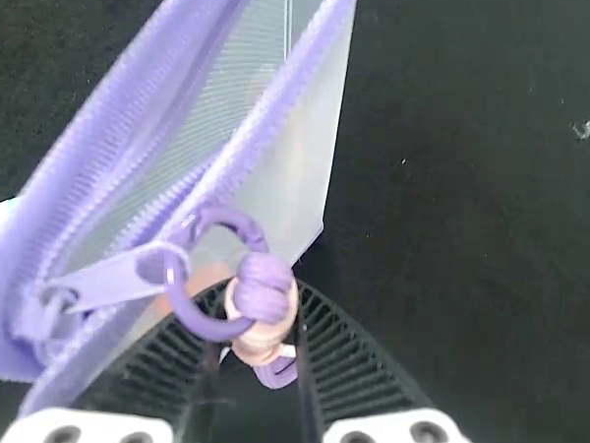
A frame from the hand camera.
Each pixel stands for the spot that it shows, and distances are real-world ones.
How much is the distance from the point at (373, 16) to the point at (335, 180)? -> Roughly 14 cm.
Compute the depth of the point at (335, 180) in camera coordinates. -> Roughly 32 cm.
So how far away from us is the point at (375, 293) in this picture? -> Roughly 31 cm.
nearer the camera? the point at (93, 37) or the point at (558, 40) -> The point at (93, 37).
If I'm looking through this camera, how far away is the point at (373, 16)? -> Roughly 35 cm.
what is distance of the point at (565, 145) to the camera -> Roughly 36 cm.
